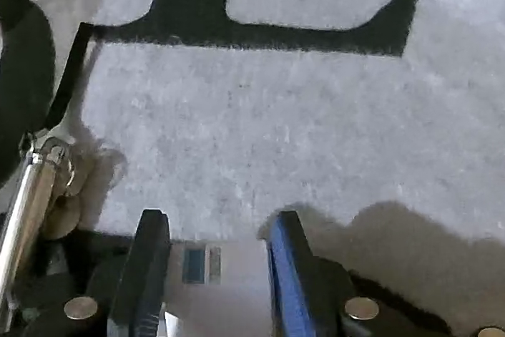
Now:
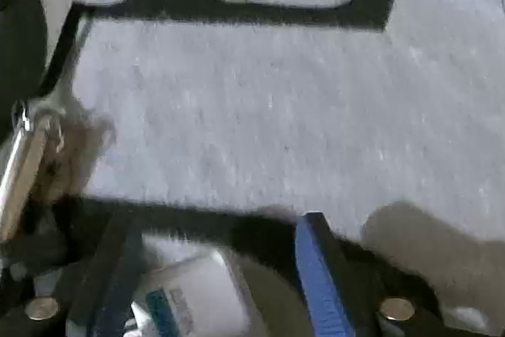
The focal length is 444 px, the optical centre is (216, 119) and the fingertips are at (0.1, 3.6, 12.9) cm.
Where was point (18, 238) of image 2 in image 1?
[28, 277]
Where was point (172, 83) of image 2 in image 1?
[184, 112]
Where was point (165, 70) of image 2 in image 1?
[178, 98]
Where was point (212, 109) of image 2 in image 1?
[227, 141]
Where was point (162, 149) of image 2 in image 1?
[175, 183]
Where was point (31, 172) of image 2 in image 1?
[41, 204]
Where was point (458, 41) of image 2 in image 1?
[477, 67]
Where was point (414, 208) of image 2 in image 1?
[433, 246]
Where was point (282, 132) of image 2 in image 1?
[299, 165]
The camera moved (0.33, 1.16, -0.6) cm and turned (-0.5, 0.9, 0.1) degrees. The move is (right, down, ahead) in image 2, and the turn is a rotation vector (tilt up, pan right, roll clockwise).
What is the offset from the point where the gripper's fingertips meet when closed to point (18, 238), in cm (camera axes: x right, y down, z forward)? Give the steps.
Match in image 1: (28, 277)
Lens distortion: too large to triangulate
Depth ≈ 13.9 cm
Right of the camera ≈ -6.9 cm
Down from the camera ≈ 4.1 cm
Offset = (right, down, depth) − fingertips = (-6.9, 4.1, 13.9) − (0.1, 3.6, 12.9) = (-7.0, 0.5, 1.0) cm
Between the fingers? no
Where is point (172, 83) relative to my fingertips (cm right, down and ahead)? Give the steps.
Match in image 1: (184, 112)
Lens distortion: small
Corrected for the turn = (184, 112) rotated by (0.5, -0.9, -0.1) degrees = (177, 108)
Shift in y = 108 − 83 = 25 px
Pixels from centre = 108 − 119 = -11 px
Depth = (focal length × move down − pixels from centre × move ahead) ÷ shift = (444 × 1.16 − (-11) × (-0.6)) ÷ 25 = (515.04 − 6.6) ÷ 25 = 508.44 ÷ 25 = 20.3 cm
Right of the camera = (x − centre x) × depth ÷ focal length = (172 − 216) × 20.3 ÷ 444 = -2.0 cm
Down from the camera = (y − centre y) × depth ÷ focal length = (83 − 119) × 20.3 ÷ 444 = -1.6 cm
Offset = (right, down, depth) − fingertips = (-2.0, -1.6, 20.3) − (0.1, 3.6, 12.9) = (-2.1, -5.2, 7.4) cm
Between the fingers? no
